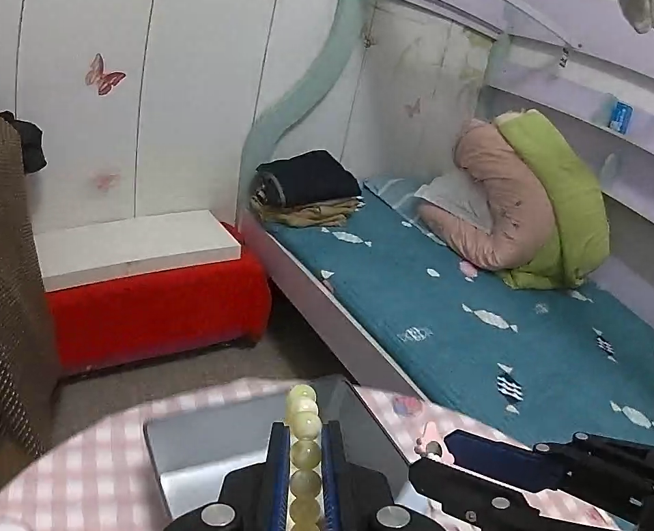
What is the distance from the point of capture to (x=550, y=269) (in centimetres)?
132.4

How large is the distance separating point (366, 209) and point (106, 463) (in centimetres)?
146.4

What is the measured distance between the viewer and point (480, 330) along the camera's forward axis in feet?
3.46

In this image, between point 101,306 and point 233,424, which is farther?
point 101,306

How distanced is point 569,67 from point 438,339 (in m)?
1.48

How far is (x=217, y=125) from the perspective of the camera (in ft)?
4.52

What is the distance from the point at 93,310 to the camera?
104.4 cm

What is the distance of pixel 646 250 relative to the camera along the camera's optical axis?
4.400 feet

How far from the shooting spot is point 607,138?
55.27 inches

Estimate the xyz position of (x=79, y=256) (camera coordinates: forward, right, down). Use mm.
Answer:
(1089, -720, -47)

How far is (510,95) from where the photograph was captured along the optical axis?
5.856ft

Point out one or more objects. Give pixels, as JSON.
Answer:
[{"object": "pale bead bracelet", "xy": [304, 478]}]

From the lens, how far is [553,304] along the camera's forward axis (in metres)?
1.30

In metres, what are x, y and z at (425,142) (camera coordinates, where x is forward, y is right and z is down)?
(1.889, 0.459, -0.585)

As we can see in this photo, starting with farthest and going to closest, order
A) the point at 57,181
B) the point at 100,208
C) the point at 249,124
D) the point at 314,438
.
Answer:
the point at 249,124
the point at 100,208
the point at 57,181
the point at 314,438

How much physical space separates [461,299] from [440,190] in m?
0.53

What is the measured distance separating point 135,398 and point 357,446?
3.684 ft

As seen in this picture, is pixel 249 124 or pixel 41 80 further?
pixel 249 124
